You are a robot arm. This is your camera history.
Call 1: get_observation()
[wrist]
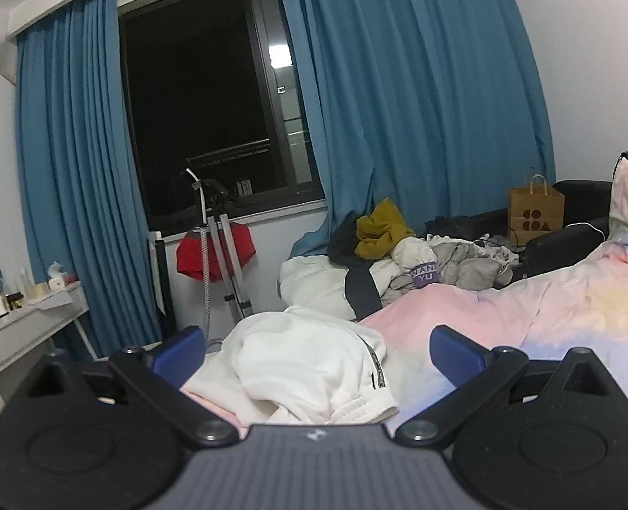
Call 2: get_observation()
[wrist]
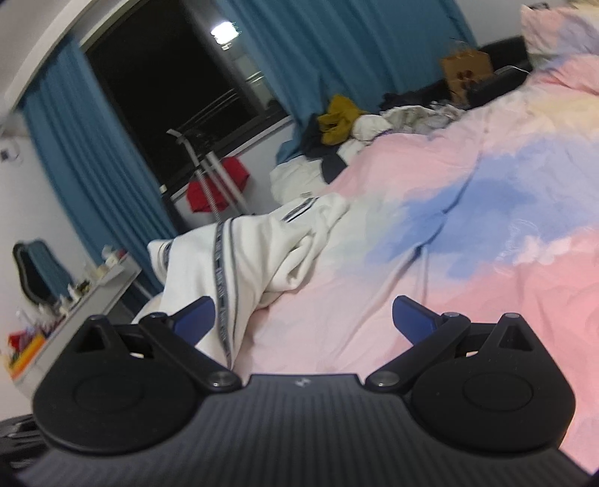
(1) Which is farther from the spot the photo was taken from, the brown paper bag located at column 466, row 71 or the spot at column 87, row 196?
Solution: spot at column 87, row 196
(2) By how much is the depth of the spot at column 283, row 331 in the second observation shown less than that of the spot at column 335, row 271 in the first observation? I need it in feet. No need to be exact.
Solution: 3
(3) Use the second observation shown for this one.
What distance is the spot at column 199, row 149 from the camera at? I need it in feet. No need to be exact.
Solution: 4
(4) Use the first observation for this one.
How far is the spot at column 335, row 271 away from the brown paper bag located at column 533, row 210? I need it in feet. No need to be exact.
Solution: 3
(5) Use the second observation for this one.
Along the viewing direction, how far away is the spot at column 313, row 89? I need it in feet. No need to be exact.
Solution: 4
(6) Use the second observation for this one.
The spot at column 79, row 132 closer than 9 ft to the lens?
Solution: Yes
